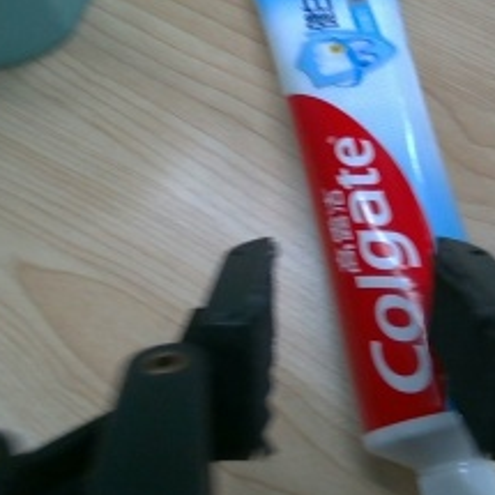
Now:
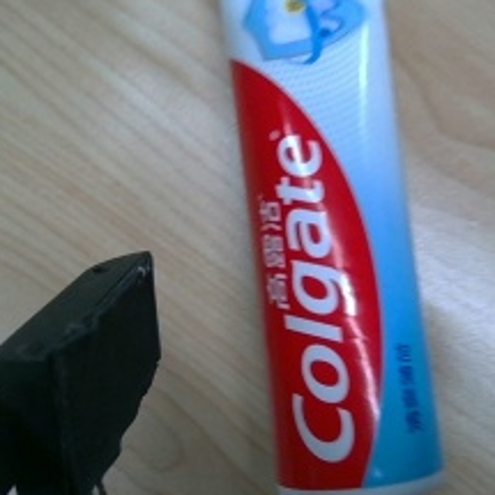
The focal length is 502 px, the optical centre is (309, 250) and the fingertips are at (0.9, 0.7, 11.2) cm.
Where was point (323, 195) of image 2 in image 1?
[378, 178]
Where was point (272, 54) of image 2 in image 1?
[323, 83]
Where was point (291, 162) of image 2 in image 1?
[348, 157]
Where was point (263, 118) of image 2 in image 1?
[319, 129]
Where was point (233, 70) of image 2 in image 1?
[290, 101]
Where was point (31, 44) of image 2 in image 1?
[123, 113]
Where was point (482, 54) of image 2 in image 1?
out of view
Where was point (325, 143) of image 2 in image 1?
[376, 140]
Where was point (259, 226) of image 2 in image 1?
[324, 212]
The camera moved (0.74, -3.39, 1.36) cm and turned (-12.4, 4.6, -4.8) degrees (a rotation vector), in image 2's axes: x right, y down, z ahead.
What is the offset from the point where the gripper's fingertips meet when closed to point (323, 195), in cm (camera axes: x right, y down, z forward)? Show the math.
Match in image 1: (378, 178)
Lens distortion: small
Corrected for the turn = (378, 178) rotated by (12.4, -4.6, 4.8) degrees = (351, 68)
Parallax in y = 68 - 195 = -127 px
Pixels from centre = 68 - 250 = -182 px
Depth = (focal length · move down - pixels from centre · move ahead) / parallax = (502 · (-3.39) - (-182) · 1.36) / (-127) = (-1701.78 - (-247.52)) / (-127) = -1454.26 / (-127) = 11.5 cm
Right of the camera = (x - centre x) · depth / focal length = (323 - 309) · 11.5 / 502 = 0.3 cm
Down from the camera = (y - centre y) · depth / focal length = (195 - 250) · 11.5 / 502 = -1.3 cm
Offset = (right, down, depth) - fingertips = (0.3, -1.3, 11.5) - (0.9, 0.7, 11.2) = (-0.6, -2.0, 0.3) cm
Would the fingertips close on that exact spot? maybe
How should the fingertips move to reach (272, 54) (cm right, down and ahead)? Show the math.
Match in image 1: (323, 83)
Lens distortion: small
Corrected for the turn = (323, 83) rotated by (12.4, -4.6, 4.8) degrees = (302, -49)
Parallax in y = -49 - 54 = -103 px
Pixels from centre = -49 - 250 = -299 px
Depth = (focal length · move down - pixels from centre · move ahead) / parallax = (502 · (-3.39) - (-299) · 1.36) / (-103) = (-1701.78 - (-406.64)) / (-103) = -1295.14 / (-103) = 12.6 cm
Right of the camera = (x - centre x) · depth / focal length = (272 - 309) · 12.6 / 502 = -0.9 cm
Down from the camera = (y - centre y) · depth / focal length = (54 - 250) · 12.6 / 502 = -4.9 cm
Offset = (right, down, depth) - fingertips = (-0.9, -4.9, 12.6) - (0.9, 0.7, 11.2) = (-1.8, -5.6, 1.4) cm
Would the fingertips close on that exact spot? no
